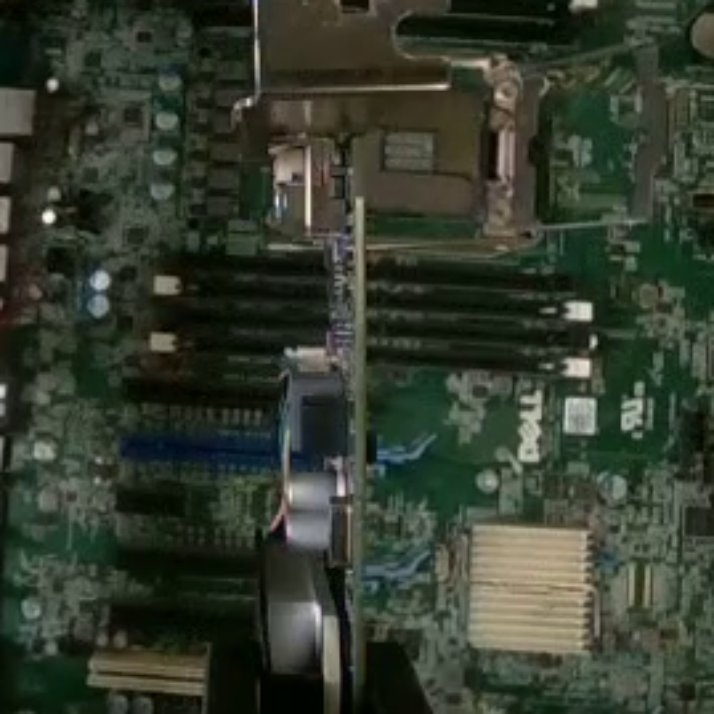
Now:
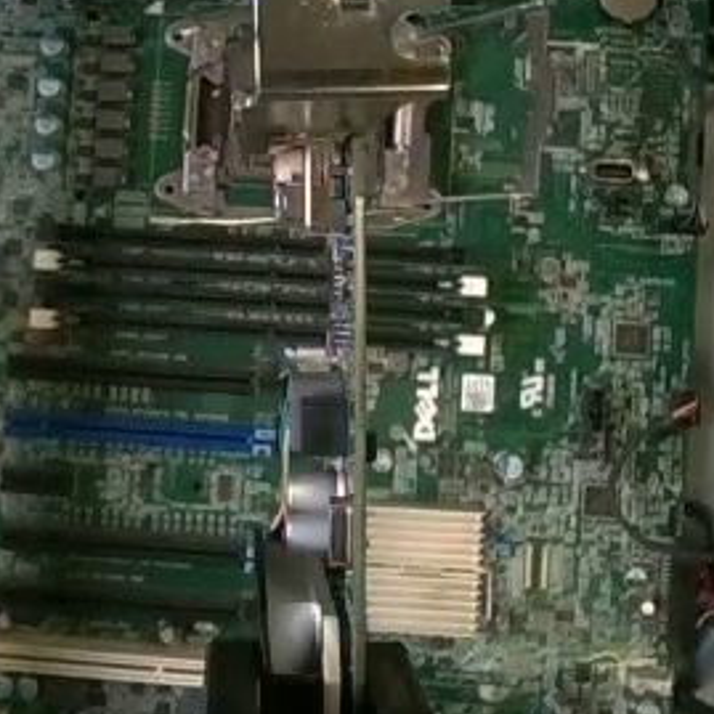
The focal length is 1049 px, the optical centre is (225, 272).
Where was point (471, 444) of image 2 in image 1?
[574, 465]
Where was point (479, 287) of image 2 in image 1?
[585, 312]
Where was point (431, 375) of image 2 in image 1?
[534, 398]
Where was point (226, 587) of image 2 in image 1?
hidden
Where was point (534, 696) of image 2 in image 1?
out of view
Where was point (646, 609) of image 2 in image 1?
out of view
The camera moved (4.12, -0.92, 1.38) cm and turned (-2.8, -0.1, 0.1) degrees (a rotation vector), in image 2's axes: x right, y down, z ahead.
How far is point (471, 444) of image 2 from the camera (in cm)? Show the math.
Match in image 1: (574, 465)
Lens distortion: small
With the camera's turn undone = (574, 465) rotated by (2.8, 0.1, -0.1) degrees = (574, 412)
Shift in x = 574 − 471 = 103 px
Pixels from centre = 574 − 225 = 349 px
Depth = (focal length × move right − pixels from centre × move ahead) / shift = (1049 × 4.12 − 349 × 1.38) / 103 = (4321.88 − 481.62) / 103 = 3840.26 / 103 = 37.3 cm
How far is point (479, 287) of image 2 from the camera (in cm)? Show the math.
Match in image 1: (585, 312)
Lens distortion: small
With the camera's turn undone = (585, 312) rotated by (2.8, 0.1, -0.1) degrees = (587, 260)
Shift in x = 587 − 479 = 108 px
Pixels from centre = 587 − 225 = 362 px
Depth = (focal length × move right − pixels from centre × move ahead) / shift = (1049 × 4.12 − 362 × 1.38) / 108 = (4321.88 − 499.56) / 108 = 3822.32 / 108 = 35.4 cm
